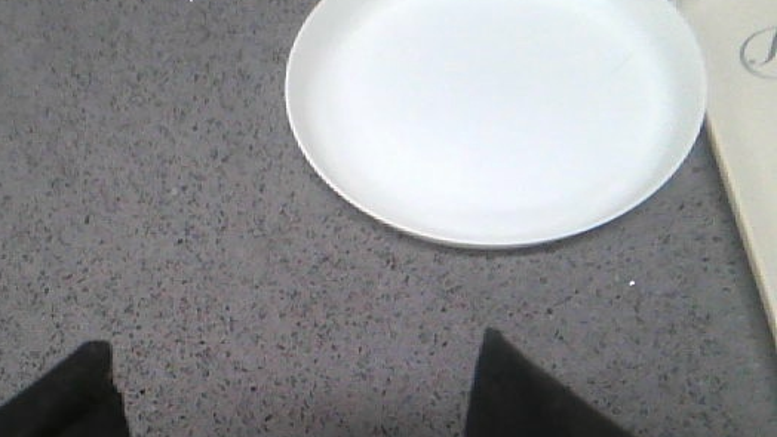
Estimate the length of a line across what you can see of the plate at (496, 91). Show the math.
Physical span ≈ 18.2 cm
Opposite edges: (286, 89), (705, 89)
Apparent span = 705 - 286 = 419 px
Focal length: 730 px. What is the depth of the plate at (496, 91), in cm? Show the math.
Depth = focal length * physical span / apparent span = 730 * 18.2 / 419 = 31.7 cm
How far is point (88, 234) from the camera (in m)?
0.342
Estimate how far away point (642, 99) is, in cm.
33.1
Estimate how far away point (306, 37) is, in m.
0.361
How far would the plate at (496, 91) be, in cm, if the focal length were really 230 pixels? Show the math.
Depth = focal length * physical span / apparent span = 230 * 18.2 / 419 = 10.0 cm
